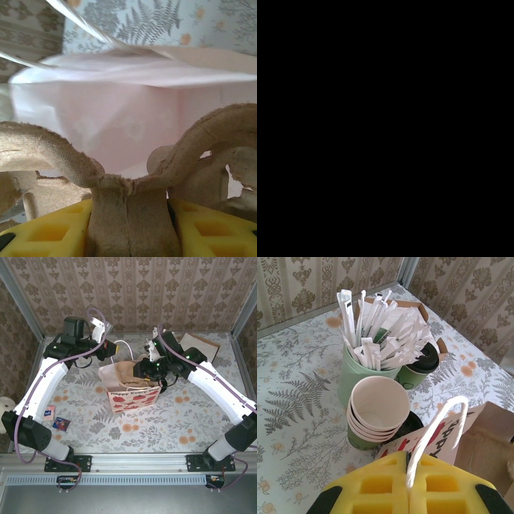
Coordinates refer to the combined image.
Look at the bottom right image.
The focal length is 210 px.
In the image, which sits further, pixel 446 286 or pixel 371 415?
pixel 446 286

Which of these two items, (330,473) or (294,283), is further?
(294,283)

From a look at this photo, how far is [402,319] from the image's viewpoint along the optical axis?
0.338 m

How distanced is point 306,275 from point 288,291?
0.058m

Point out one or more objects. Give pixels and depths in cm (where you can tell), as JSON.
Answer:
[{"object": "bag handle", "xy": [426, 436]}, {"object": "table", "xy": [279, 396], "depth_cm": 43.4}]

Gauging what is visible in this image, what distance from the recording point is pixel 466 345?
2.260 ft

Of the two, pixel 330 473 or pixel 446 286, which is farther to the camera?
pixel 446 286

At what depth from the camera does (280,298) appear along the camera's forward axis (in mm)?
507

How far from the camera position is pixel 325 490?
0.063 metres

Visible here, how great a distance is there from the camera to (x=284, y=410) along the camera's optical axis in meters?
0.422

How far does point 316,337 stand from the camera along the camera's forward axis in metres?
0.539

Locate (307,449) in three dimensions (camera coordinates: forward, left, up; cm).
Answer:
(39.4, 14.2, -11.7)

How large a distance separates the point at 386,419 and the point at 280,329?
366 millimetres

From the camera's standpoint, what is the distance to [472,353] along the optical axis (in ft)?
2.223

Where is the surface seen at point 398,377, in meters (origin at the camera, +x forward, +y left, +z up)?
(0.478, -0.031, 0.018)

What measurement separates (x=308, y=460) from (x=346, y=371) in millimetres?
174

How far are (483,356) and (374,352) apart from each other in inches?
21.12

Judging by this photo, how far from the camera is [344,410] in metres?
0.452
